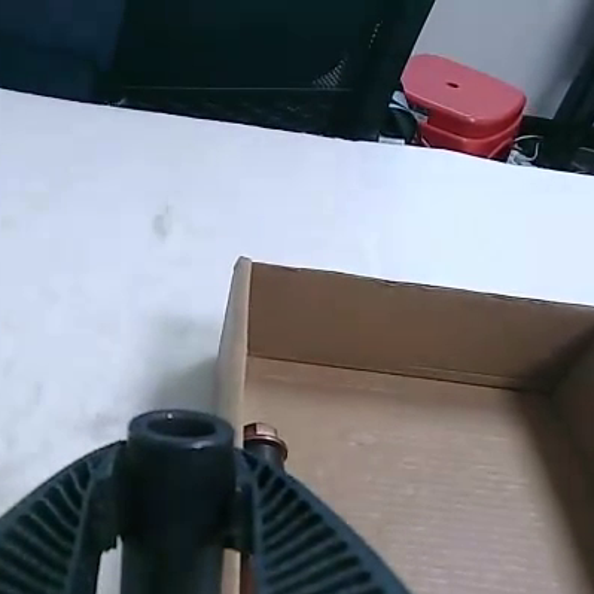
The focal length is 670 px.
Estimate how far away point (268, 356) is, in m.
0.28
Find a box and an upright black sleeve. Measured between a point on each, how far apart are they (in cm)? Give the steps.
Box: at (432, 320), depth ~ 25.9 cm
Upright black sleeve: at (176, 536), depth ~ 11.9 cm
Offset across the image ~ 10.3 cm
Depth offset = 25.9 - 11.9 = 14.0 cm
Straight-line distance = sqrt(offset across the image**2 + depth offset**2) = sqrt(10.3**2 + 14.0**2) = 17.4 cm
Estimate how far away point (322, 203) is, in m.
0.37
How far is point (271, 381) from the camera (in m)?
0.27
